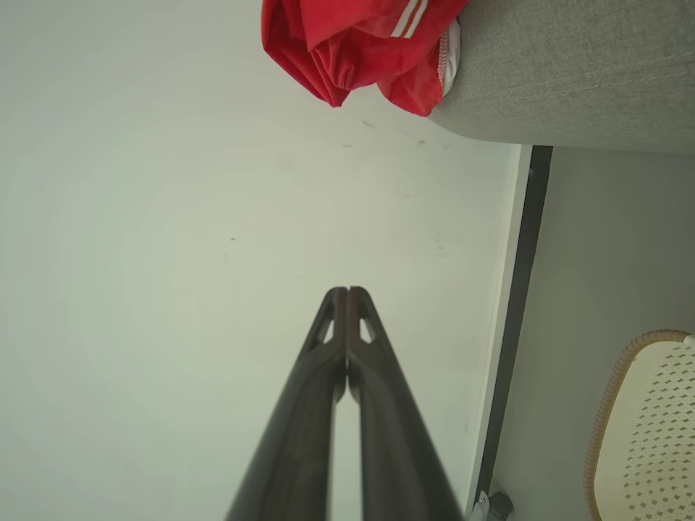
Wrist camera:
Distance of the spot at (430, 197) relative to the spot at (510, 471)?
Options: 34.0 cm | 23.6 cm | 48.9 cm | 70.5 cm
Answer: 70.5 cm
Estimate how far from the lens the spot at (532, 496) is.
Options: 72.4 cm | 347.1 cm | 158.5 cm | 759.9 cm
Answer: 72.4 cm
Camera-to-spot at (270, 268) range?
Options: 31.2 cm | 143.4 cm | 14.6 cm | 66.9 cm
Answer: 66.9 cm
Range to the spot at (218, 477)?
Options: 41.8 cm | 84.8 cm
Answer: 84.8 cm
Distance of the spot at (1, 417) relative to the spot at (532, 496)?
Options: 56.9 cm | 503.9 cm | 243.5 cm | 117.7 cm
Answer: 117.7 cm
Does the camera see the spot at (244, 53) at a greater distance than the spot at (430, 197)?
Options: No | Yes
Answer: No
distance from the spot at (218, 477) to the spot at (270, 268)?
Options: 120.4 cm | 29.4 cm | 59.5 cm
Answer: 59.5 cm
Work out how far the spot at (510, 471) is from the camera's viewpoint.
Options: 114.7 cm | 80.4 cm
Answer: 80.4 cm
